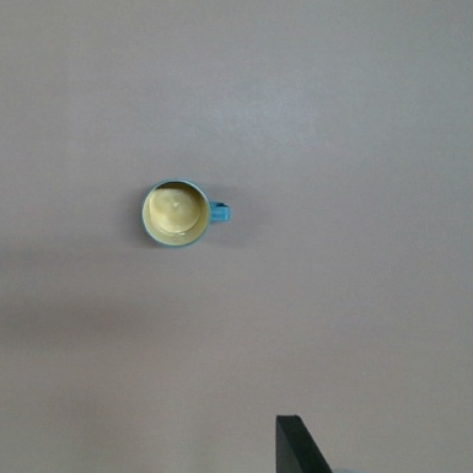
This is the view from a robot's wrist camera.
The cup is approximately 9.2 cm in width.
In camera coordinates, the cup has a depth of 64.7 cm.
